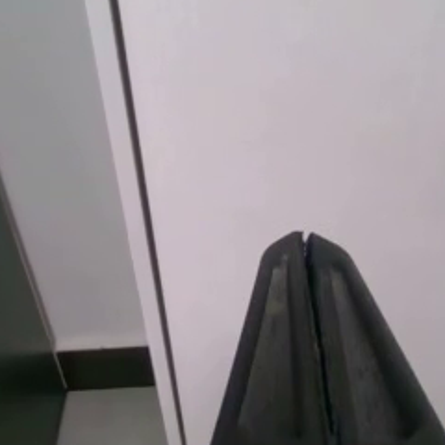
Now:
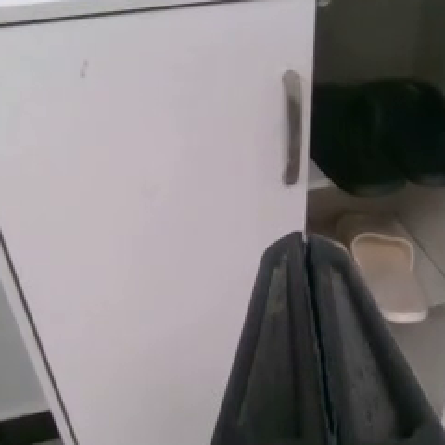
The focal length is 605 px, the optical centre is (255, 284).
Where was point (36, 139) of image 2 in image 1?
out of view
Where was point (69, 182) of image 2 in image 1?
out of view
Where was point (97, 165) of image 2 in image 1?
out of view
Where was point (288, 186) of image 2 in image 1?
out of view
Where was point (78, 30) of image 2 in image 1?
out of view
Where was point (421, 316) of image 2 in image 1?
out of view
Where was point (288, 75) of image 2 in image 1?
out of view
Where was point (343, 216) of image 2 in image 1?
out of view
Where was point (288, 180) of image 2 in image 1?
out of view
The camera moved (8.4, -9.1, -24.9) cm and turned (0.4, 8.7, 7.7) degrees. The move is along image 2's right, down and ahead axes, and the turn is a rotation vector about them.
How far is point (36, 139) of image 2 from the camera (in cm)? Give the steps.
Match in image 1: out of view, so can't triangulate
Depth ≈ 39.8 cm
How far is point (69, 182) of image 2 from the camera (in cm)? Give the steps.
Match in image 1: out of view, so can't triangulate
Depth ≈ 42.3 cm
